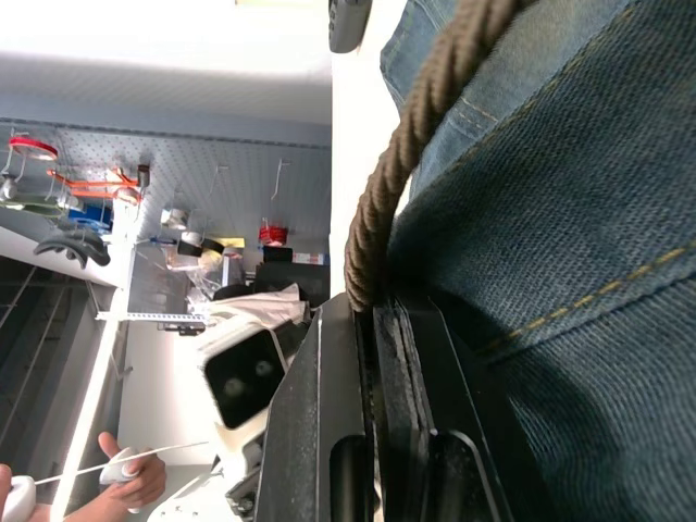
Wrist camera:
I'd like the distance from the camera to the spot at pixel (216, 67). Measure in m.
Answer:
Approximately 0.868 meters
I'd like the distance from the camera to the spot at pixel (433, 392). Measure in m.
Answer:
Approximately 0.061 meters
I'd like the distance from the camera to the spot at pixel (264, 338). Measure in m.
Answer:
Approximately 0.216 meters
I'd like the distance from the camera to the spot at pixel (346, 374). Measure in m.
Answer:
Approximately 0.066 meters
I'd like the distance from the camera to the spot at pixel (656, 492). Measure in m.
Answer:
Approximately 0.064 meters
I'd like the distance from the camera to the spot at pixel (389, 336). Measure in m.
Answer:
Approximately 0.075 meters
